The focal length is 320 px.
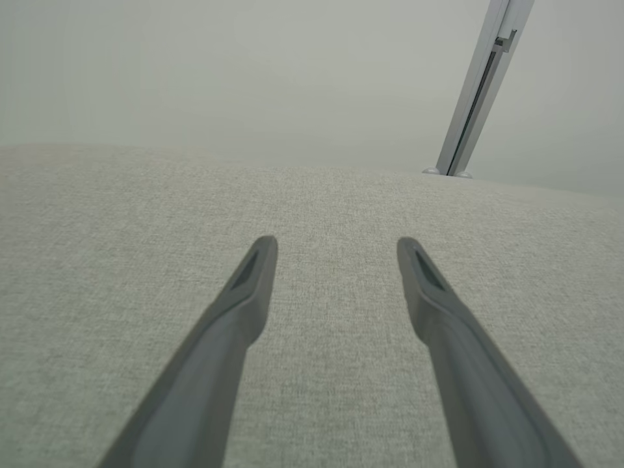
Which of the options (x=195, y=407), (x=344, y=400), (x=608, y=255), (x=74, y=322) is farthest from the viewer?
(x=608, y=255)

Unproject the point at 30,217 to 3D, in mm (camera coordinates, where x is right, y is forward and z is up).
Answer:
(-192, 231, 12)

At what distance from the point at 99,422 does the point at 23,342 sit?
6.0 cm

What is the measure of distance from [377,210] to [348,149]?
396 millimetres

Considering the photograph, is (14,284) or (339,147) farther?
(339,147)

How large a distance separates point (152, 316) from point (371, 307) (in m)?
0.11

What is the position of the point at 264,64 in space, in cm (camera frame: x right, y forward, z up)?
(-8.0, 54.3, 29.0)

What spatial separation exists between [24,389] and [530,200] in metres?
0.39

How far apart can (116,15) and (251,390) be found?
2.082 ft

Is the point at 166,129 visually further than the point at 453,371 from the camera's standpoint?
Yes

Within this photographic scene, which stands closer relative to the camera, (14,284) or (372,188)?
(14,284)

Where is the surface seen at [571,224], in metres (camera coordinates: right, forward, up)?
(0.233, 0.261, 0.008)

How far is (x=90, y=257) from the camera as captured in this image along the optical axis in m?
0.20

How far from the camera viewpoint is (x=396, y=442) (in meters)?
0.12

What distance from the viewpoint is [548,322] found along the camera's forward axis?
0.17m

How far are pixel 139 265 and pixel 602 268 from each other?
31.7 centimetres

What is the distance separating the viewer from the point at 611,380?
14.4 cm

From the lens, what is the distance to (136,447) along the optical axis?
0.182ft

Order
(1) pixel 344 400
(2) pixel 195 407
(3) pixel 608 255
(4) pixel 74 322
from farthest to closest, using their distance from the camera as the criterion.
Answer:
(3) pixel 608 255 > (4) pixel 74 322 > (1) pixel 344 400 > (2) pixel 195 407

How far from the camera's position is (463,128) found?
0.58 meters

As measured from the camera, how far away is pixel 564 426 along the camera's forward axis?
0.421 ft

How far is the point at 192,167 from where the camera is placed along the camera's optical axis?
0.31 m

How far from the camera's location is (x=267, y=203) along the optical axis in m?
0.26
